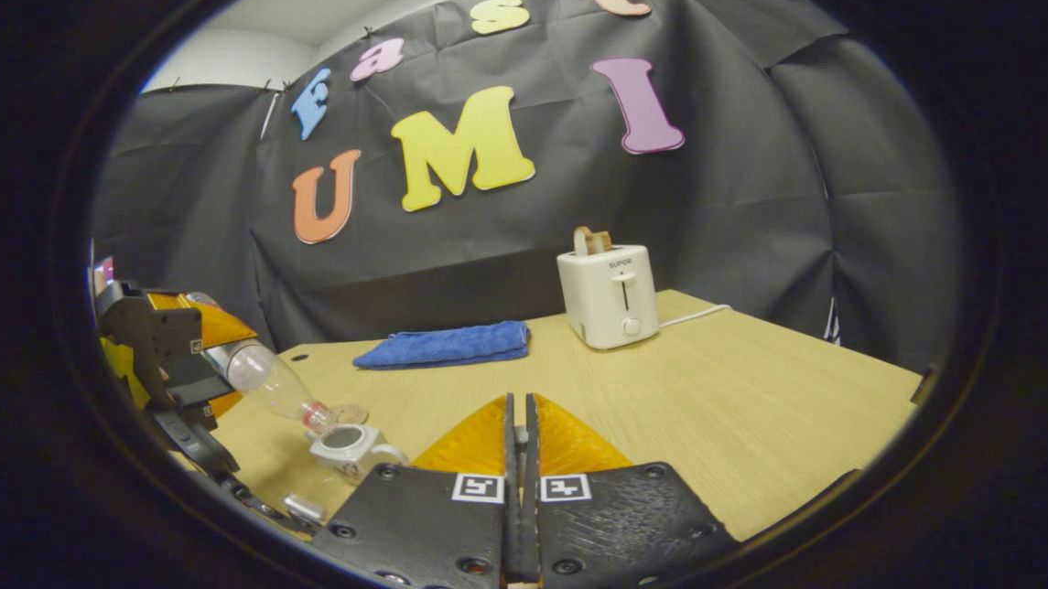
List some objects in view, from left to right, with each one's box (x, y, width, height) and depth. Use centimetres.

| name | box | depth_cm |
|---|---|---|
| orange letter U | [292, 149, 69, 95] | 76.3 |
| white mug | [310, 424, 98, 60] | 14.4 |
| blue towel | [353, 321, 176, 48] | 48.0 |
| yellow letter M | [391, 86, 144, 125] | 65.3 |
| white toaster | [557, 245, 102, 104] | 40.6 |
| purple letter I | [591, 58, 94, 96] | 54.4 |

